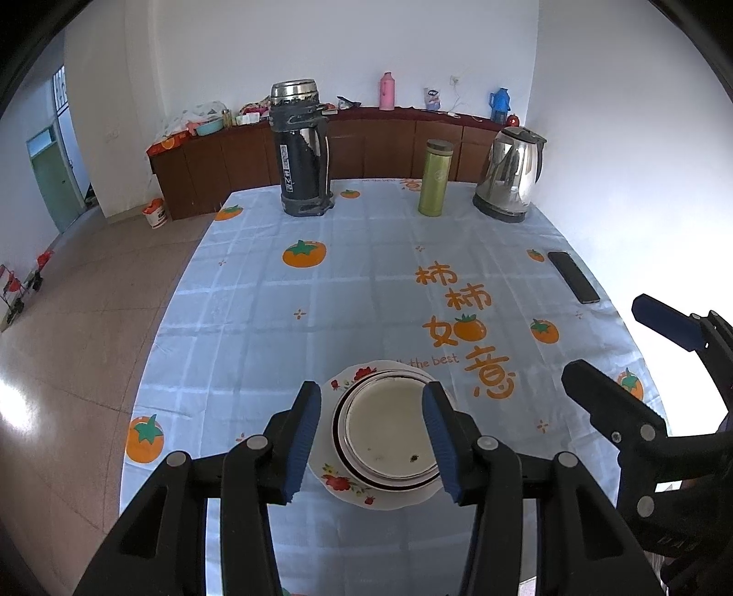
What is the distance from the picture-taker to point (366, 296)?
1.569 ft

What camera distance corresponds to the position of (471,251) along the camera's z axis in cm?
56.9

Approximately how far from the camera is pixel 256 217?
0.656 m

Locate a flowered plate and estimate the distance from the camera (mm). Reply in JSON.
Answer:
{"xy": [339, 482], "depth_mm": 258}

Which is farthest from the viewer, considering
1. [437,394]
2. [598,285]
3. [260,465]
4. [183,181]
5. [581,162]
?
[183,181]

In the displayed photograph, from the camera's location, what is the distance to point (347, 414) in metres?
0.255

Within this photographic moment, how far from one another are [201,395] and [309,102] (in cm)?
57.8

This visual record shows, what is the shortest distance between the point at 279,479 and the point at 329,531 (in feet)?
0.879

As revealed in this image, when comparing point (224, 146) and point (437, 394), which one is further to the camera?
point (224, 146)

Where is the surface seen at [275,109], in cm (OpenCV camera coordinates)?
(-19.8, -43.2, 45.0)

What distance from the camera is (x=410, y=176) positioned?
2.210 meters

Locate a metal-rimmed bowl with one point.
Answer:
(390, 433)

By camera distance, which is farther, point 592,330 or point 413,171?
point 413,171

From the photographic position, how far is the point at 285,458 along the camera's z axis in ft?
0.255

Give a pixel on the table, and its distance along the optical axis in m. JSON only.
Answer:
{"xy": [367, 284], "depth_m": 0.496}

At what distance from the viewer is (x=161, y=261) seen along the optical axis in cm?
189.2

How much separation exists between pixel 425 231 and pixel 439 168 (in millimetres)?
152

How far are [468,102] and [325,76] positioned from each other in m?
1.330

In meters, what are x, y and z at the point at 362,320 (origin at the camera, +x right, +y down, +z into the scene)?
(-0.011, 0.008, 0.445)

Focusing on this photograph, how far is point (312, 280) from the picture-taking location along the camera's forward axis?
50.3 cm
